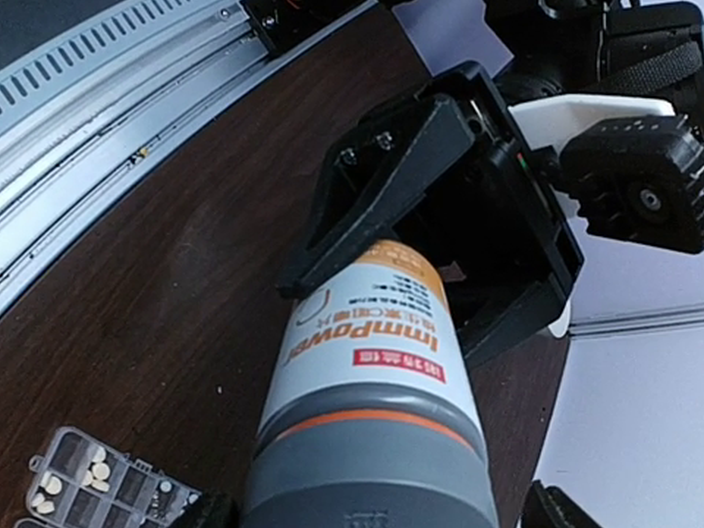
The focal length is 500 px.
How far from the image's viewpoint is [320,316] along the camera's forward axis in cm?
12.7

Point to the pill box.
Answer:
(178, 497)

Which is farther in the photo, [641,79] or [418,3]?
[418,3]

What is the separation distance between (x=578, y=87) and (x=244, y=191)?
0.934ft

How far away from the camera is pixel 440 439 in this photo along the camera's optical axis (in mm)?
86

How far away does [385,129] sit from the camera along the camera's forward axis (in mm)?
169

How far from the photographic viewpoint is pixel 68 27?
0.304 metres

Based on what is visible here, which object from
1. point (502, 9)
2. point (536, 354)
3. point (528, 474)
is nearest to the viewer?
point (502, 9)

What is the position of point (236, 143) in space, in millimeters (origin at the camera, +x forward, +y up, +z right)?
(412, 103, -99)

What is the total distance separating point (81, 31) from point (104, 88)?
0.052 m

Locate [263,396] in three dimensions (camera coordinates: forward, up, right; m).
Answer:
(0.397, -0.109, -0.074)

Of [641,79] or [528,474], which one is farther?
[528,474]

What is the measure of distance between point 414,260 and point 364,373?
2.45 inches

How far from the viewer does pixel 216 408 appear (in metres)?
0.365

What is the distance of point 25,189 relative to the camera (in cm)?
28.0

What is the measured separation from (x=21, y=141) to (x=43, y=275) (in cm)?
9.1

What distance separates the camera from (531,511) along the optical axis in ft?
0.279

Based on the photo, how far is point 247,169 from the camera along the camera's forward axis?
417 mm
